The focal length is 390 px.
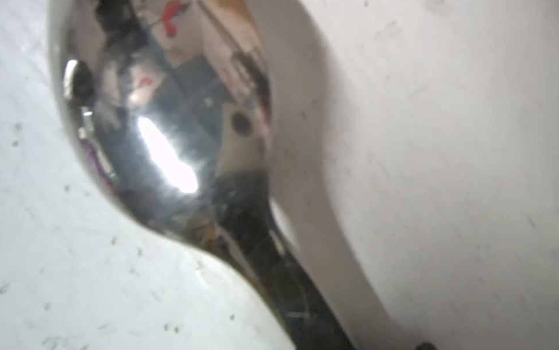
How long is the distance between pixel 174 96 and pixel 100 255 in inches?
1.81

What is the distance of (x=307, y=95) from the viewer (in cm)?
7.9

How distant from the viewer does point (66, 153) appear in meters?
0.092

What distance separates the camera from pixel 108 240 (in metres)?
0.096

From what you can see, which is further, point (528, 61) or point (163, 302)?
point (163, 302)

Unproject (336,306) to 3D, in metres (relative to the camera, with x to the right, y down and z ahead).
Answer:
(0.014, 0.028, 0.091)

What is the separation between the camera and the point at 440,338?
0.291ft

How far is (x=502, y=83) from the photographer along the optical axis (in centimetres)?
7.1

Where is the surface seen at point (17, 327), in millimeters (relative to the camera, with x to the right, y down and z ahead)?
(-59, 32, 107)

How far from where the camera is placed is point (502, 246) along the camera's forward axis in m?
0.080

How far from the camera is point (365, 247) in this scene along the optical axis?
86mm

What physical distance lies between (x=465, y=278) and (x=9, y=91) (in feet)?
0.339

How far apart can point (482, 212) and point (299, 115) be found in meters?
0.044

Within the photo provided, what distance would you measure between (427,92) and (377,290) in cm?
4.3

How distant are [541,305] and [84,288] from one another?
0.105 metres

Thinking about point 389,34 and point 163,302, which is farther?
point 163,302

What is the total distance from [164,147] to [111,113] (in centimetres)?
1.0

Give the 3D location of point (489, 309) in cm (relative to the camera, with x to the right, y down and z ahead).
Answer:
(4.9, 2.9, 8.4)

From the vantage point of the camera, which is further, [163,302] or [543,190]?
[163,302]

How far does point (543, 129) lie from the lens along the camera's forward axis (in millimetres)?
71

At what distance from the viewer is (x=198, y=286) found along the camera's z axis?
3.76 inches
